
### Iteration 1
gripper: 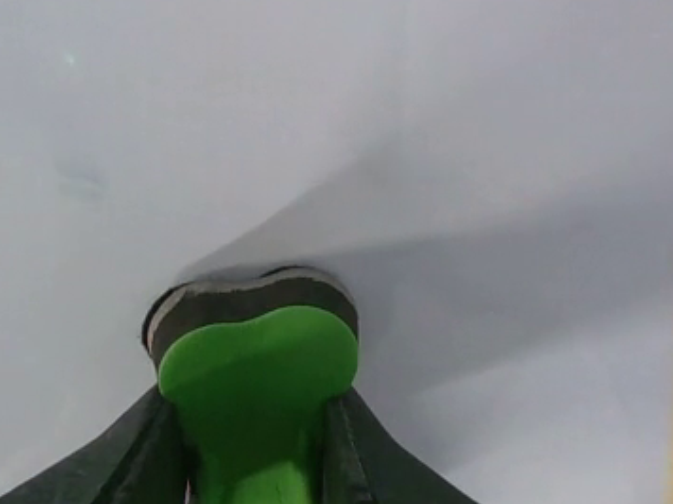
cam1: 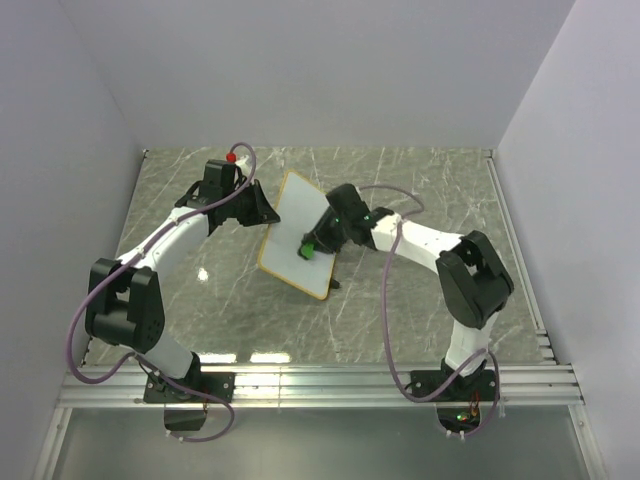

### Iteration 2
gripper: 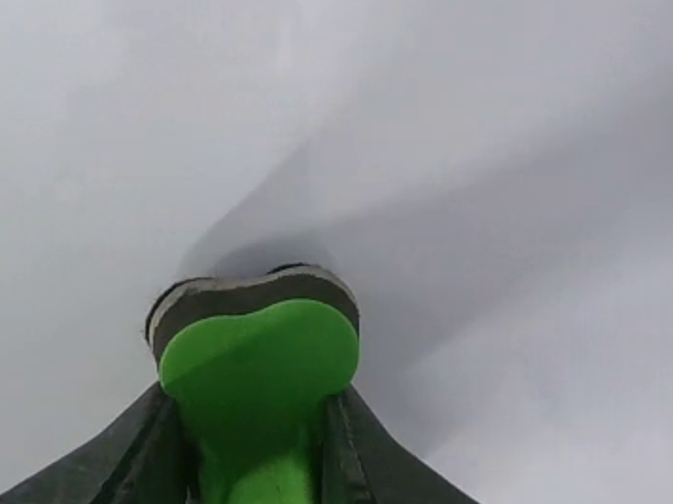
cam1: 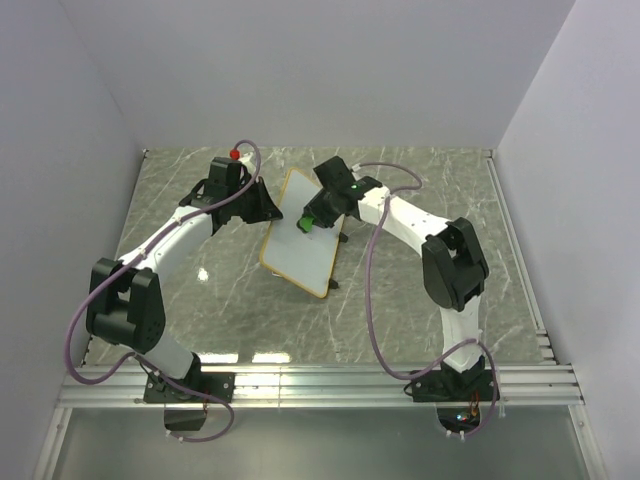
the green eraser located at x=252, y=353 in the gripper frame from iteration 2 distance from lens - 12 cm
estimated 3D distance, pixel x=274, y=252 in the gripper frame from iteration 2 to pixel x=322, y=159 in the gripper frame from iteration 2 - 2 cm
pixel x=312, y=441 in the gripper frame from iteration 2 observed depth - 12 cm
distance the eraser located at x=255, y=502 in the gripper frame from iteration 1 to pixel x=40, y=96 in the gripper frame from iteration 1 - 7 cm
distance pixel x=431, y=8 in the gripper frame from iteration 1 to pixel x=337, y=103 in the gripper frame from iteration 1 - 2 cm
